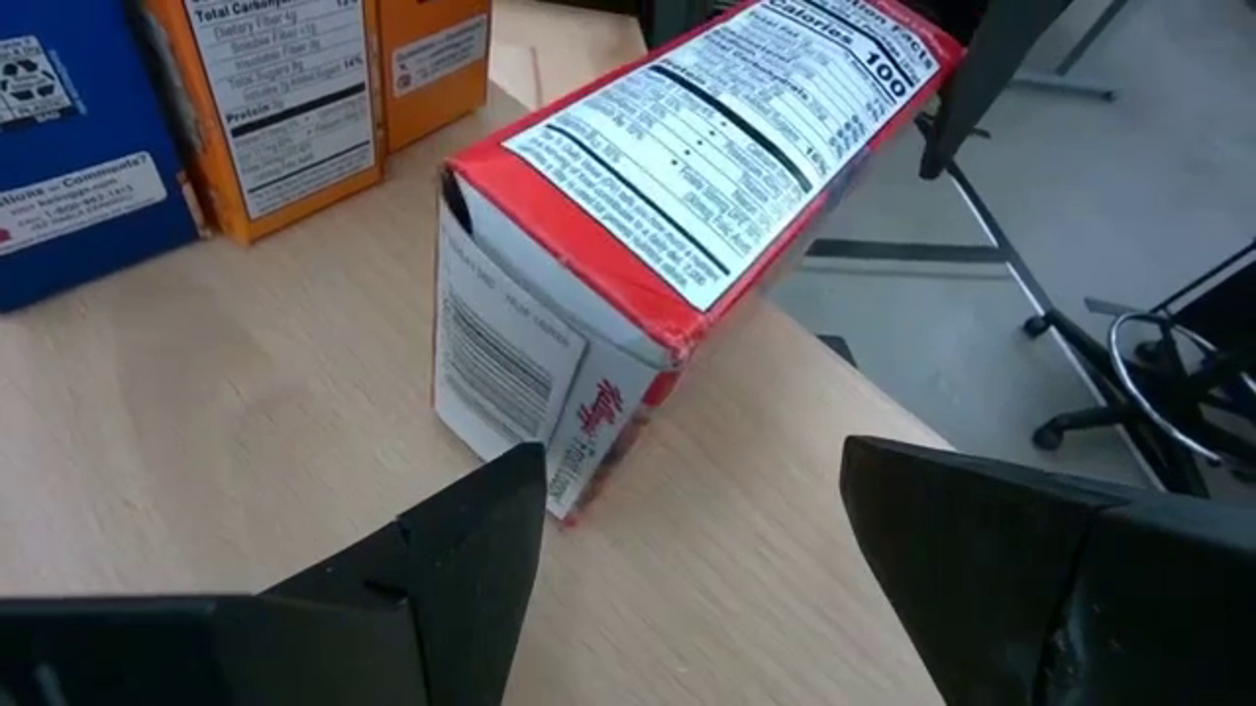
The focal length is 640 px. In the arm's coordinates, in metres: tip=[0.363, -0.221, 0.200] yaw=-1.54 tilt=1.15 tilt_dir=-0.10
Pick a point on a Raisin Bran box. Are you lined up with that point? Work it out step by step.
Raisin Bran box: at (630, 204)
Spot straight below the gripper: (617, 596)
Error right in the image: about -0.021 m (measured in the arm's xy plane; from this camera angle, the point appears right of the landing spot)
Error up in the image: about 0.016 m
Image right, in the arm's axes = (cos(yaw), sin(yaw)) = (cos(-1.54), sin(-1.54)) = (0.031, -1.000)
Image up, in the arm's axes = (-sin(yaw), cos(yaw)) = (1.000, 0.031)
Move = error right * image right + error up * image up = -0.021 * (0.031, -1.000) + 0.016 * (1.000, 0.031) = (0.015, 0.021) m
New position = tip + move = (0.363, -0.221) + (0.015, 0.021) = (0.378, -0.200) m
Distance to move = sqrt(0.015^2 + 0.021^2) = 0.026 m
Lined up (within 0.02 m)? 0.026 >= 0.02, so no
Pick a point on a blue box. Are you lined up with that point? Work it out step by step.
Blue box: at (99, 208)
Spot straight below the gripper: (617, 596)
Error right in the image: about -0.123 m
Error up in the image: about 0.053 m
Image right, in the arm's axes = (cos(yaw), sin(yaw)) = (cos(-1.54), sin(-1.54)) = (0.031, -1.000)
Image up, in the arm's axes = (-sin(yaw), cos(yaw)) = (1.000, 0.031)
Move = error right * image right + error up * image up = -0.123 * (0.031, -1.000) + 0.053 * (1.000, 0.031) = (0.049, 0.125) m
New position = tip + move = (0.363, -0.221) + (0.049, 0.125) = (0.412, -0.096) m
Distance to move = sqrt(0.049^2 + 0.125^2) = 0.134 m
Lined up (within 0.02 m)? 0.134 >= 0.02, so no
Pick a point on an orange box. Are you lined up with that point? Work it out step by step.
Orange box: at (267, 61)
Spot straight below the gripper: (617, 596)
Error right in the image: about -0.096 m
Error up in the image: about 0.077 m
Image right, in the arm's axes = (cos(yaw), sin(yaw)) = (cos(-1.54), sin(-1.54)) = (0.031, -1.000)
Image up, in the arm's axes = (-sin(yaw), cos(yaw)) = (1.000, 0.031)
Move = error right * image right + error up * image up = -0.096 * (0.031, -1.000) + 0.077 * (1.000, 0.031) = (0.074, 0.098) m
New position = tip + move = (0.363, -0.221) + (0.074, 0.098) = (0.437, -0.123) m
Distance to move = sqrt(0.074^2 + 0.098^2) = 0.123 m
Lined up (within 0.02 m)? 0.123 >= 0.02, so no
